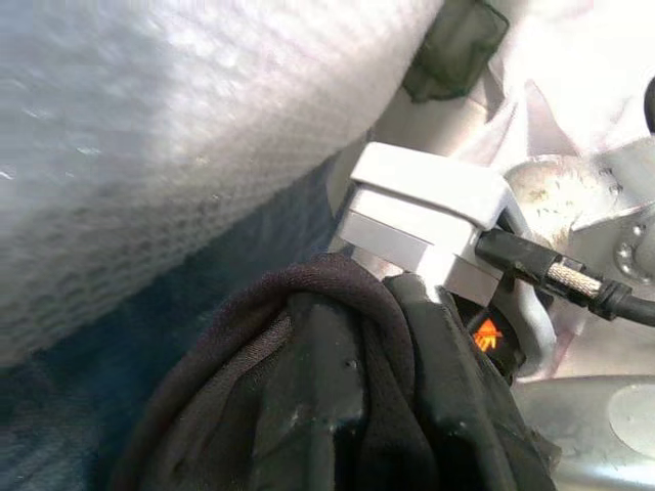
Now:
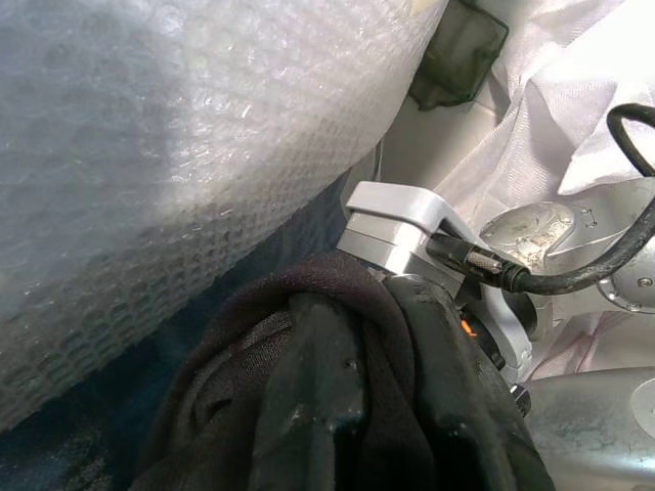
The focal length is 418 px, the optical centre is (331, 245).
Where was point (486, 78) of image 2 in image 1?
[482, 73]
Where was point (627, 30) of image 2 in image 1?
[630, 31]
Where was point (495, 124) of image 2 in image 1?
[486, 121]
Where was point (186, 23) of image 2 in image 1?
out of view
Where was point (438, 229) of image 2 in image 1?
moved
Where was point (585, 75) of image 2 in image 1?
[584, 75]
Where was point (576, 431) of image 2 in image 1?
[552, 437]
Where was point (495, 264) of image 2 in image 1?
moved
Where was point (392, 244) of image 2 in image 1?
moved
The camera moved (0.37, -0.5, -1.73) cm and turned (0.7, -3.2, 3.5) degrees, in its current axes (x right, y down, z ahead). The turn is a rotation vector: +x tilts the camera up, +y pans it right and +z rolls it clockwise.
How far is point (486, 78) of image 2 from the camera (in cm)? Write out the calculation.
Match in image 1: (482, 73)
Lens distortion: small
Corrected for the turn = (482, 73) rotated by (-0.7, 3.2, -3.5) degrees = (497, 66)
Disparity in y = 66 - 78 = -12 px
Pixels from centre = 66 - 245 = -179 px
Depth = (focal length × move down - pixels from centre × move ahead) / disparity = (418 × (-0.5) - (-179) × (-1.73)) / (-12) = (-209 - 309.67) / (-12) = -518.67 / (-12) = 43.2 cm
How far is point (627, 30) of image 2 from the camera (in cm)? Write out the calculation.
Match in image 1: (630, 31)
Lens distortion: small
Corrected for the turn = (630, 31) rotated by (-0.7, 3.2, -3.5) degrees = (650, 9)
Disparity in x = 650 - 627 = 23 px
Pixels from centre = 650 - 331 = 319 px
Depth = (focal length × move right - pixels from centre × move ahead) / disparity = (418 × 0.37 - 319 × (-1.73)) / 23 = (154.66 - (-551.87)) / 23 = 706.53 / 23 = 30.7 cm
